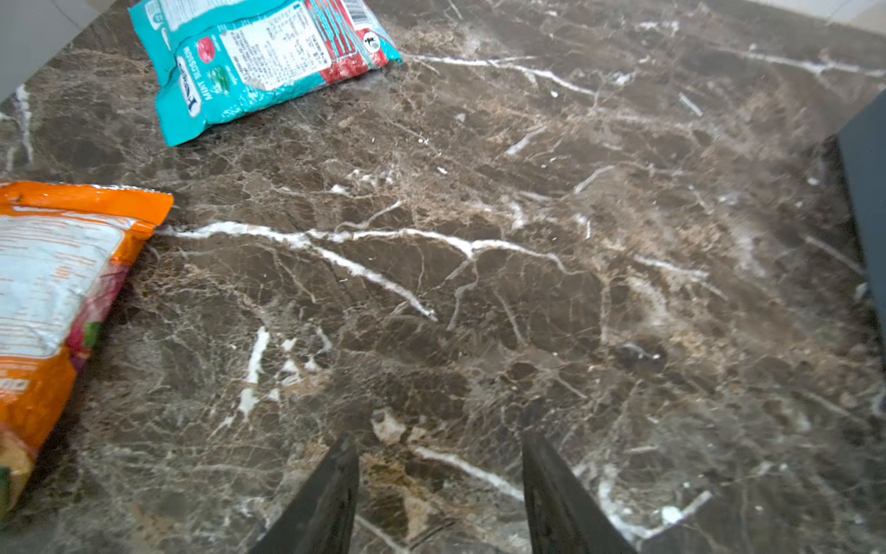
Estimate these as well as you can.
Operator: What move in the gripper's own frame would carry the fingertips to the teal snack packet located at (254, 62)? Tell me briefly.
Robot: Approximately 0.121 m left, 0.113 m up and 0.179 m forward.
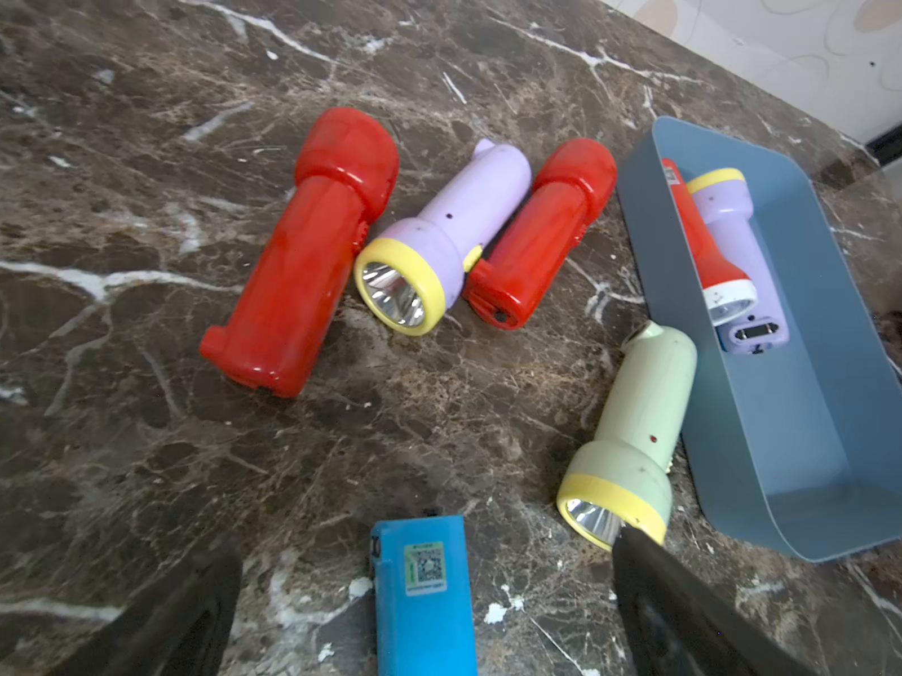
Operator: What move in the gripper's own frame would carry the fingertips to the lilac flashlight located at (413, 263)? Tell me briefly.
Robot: Approximately 0.005 m left, 0.042 m up and 0.090 m forward.
